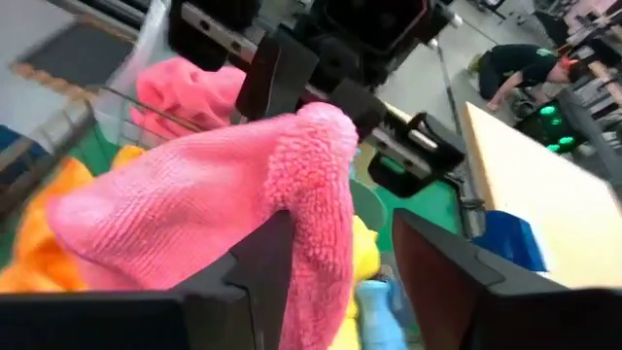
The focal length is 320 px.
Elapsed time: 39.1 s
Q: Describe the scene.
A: A pink cloth is in front of the camera, near the dark gripper fingers, with black robotic hardware behind it. Orange, yellow and blue items and more pink cloth lie around it, above a green surface. In the background, a person in dark clothes is crouching near equipment with green lights.
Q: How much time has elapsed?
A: 39.1 s
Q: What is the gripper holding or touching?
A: A pink cloth
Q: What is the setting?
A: It looks like an indoor workshop or robotics lab with equipment around.
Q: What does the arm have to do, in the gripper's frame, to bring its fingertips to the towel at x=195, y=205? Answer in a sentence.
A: To bring the fingertips to the towel at x=195, y=205, the gripper must move 55 mm to the left, 1 mm up and 15 mm forward.
